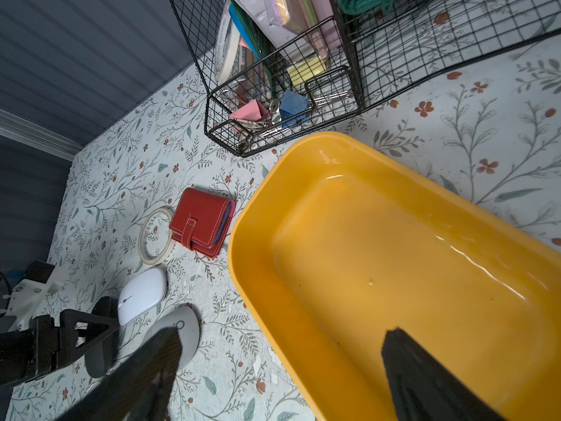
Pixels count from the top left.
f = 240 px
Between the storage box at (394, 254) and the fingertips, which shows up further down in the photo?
the fingertips
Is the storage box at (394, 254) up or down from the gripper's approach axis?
down
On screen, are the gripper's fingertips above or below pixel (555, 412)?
above
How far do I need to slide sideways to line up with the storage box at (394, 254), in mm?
right 101
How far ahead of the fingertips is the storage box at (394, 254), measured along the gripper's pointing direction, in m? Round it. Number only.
0.11
